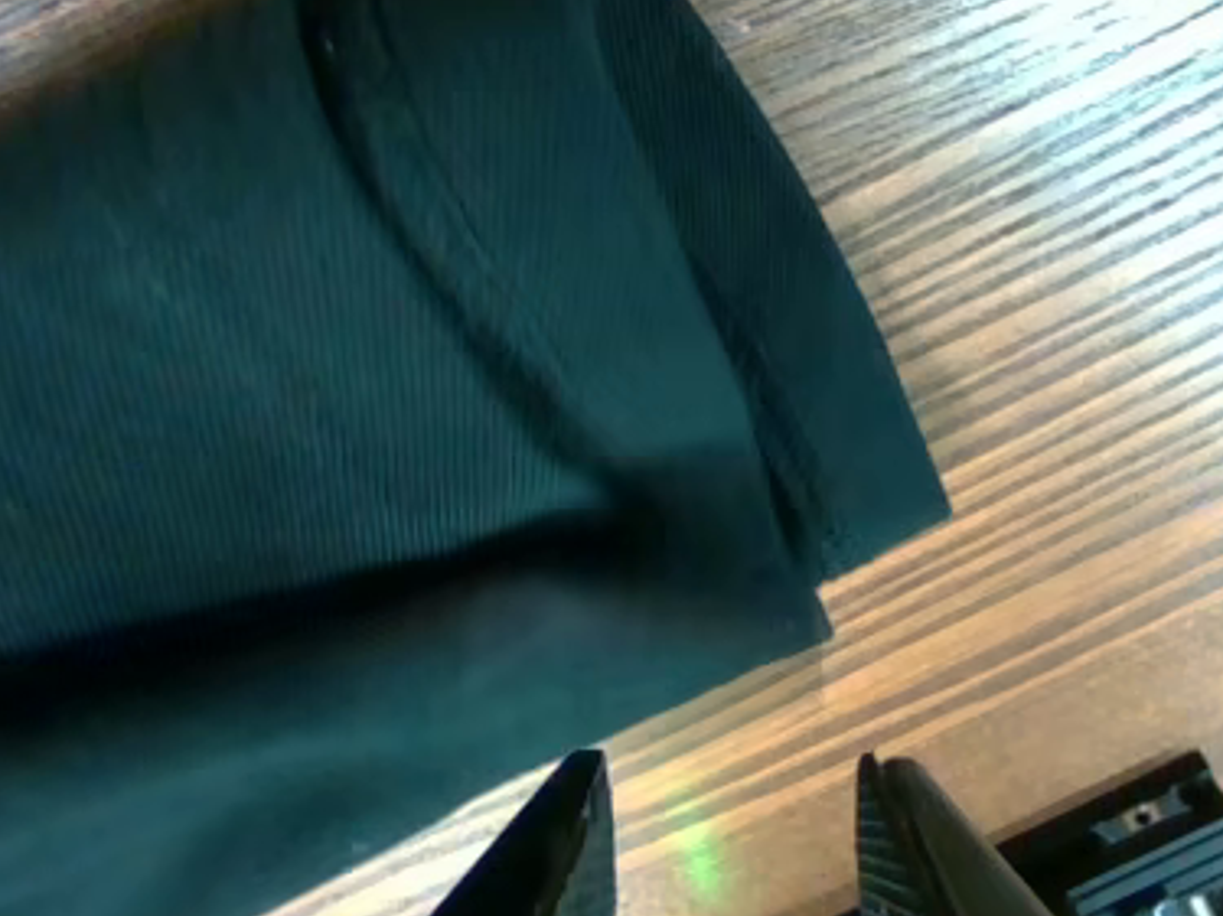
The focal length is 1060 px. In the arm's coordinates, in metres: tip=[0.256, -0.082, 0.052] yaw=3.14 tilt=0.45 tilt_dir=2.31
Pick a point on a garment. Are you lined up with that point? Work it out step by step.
Garment: at (324, 438)
Where the gripper would land: (634, 429)
Offset right in the image ≈ -0.034 m
Offset up in the image ≈ 0.007 m
Image right, in the arm's axes = (cos(yaw), sin(yaw)) = (cos(3.14), sin(3.14)) = (-1.000, 0.002)
Image up, in the arm's axes = (-sin(yaw), cos(yaw)) = (-0.002, -1.000)
Move = offset right * image right + offset up * image up = -0.034 * (-1.000, 0.002) + 0.007 * (-0.002, -1.000) = (0.034, -0.007) m
New position = tip + move = (0.256, -0.082) + (0.034, -0.007) = (0.290, -0.089) m
Distance to move = sqrt(0.034^2 + (-0.007)^2) = 0.035 m
Lined up (within 0.02 m)? 0.035 >= 0.02, so no
